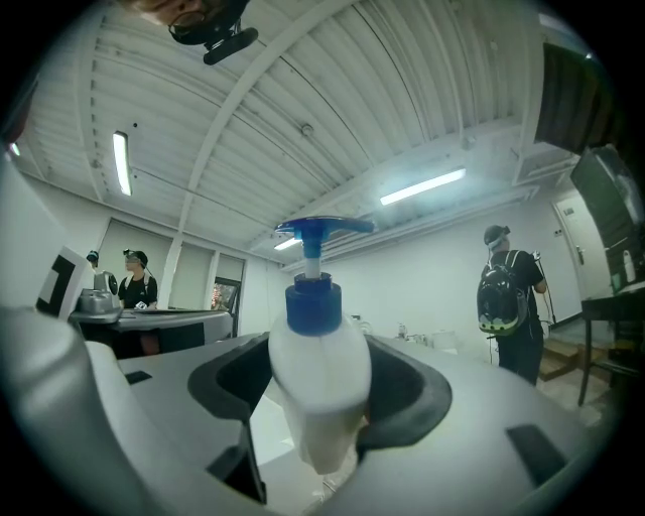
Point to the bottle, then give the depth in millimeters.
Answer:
(317, 375), 81 millimeters

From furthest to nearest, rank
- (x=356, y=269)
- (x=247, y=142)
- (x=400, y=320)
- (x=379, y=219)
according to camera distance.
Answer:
1. (x=356, y=269)
2. (x=379, y=219)
3. (x=400, y=320)
4. (x=247, y=142)

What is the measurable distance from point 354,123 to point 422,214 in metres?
2.23

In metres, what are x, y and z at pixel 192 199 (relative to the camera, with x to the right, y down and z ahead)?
(-2.200, -1.036, 2.059)

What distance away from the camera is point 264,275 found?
162.53 inches

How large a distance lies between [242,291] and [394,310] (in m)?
3.54

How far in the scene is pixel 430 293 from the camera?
234.1cm

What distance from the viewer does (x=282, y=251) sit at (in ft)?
13.74

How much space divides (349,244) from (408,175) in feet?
5.72

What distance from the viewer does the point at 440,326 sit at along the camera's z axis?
6.805 feet

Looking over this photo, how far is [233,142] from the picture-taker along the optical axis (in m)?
1.37

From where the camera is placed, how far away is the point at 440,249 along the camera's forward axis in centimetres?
239.8

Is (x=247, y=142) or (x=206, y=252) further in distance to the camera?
(x=206, y=252)

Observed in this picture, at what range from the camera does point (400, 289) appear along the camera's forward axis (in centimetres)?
272.3

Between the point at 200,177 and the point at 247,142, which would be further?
the point at 200,177

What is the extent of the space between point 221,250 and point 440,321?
4.86 metres

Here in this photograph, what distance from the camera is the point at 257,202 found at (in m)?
2.38

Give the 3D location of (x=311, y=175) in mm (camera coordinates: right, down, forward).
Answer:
(-124, -1152, 1943)
